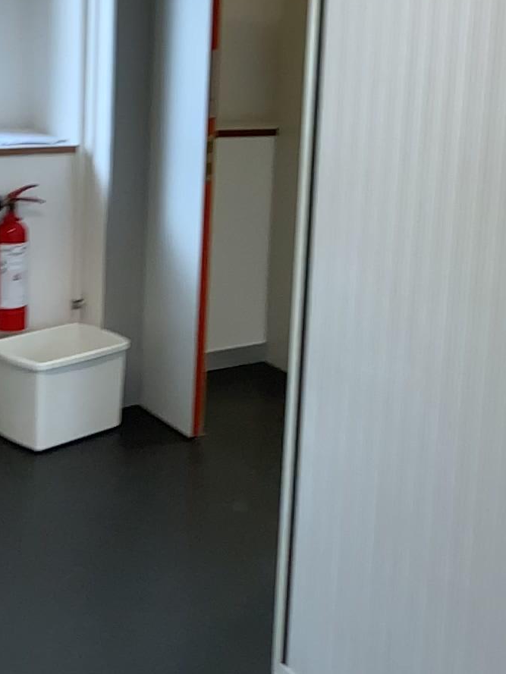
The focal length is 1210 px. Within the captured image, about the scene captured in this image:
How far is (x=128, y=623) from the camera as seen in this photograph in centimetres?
317

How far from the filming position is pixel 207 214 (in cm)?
478

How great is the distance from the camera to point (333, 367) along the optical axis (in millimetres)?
2626

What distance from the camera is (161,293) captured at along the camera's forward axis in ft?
14.2

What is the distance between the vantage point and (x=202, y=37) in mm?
3978

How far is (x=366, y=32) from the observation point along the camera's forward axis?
2.36 m

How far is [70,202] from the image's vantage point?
4.51m

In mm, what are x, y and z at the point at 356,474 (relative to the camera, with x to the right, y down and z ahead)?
(217, 287, 2594)

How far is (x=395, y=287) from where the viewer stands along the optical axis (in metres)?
2.39

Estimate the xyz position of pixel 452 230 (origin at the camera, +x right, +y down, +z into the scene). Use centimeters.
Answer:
(37, -19, 221)

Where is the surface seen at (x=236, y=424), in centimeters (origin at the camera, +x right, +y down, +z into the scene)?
(-6, 31, 452)

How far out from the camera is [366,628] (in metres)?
2.62
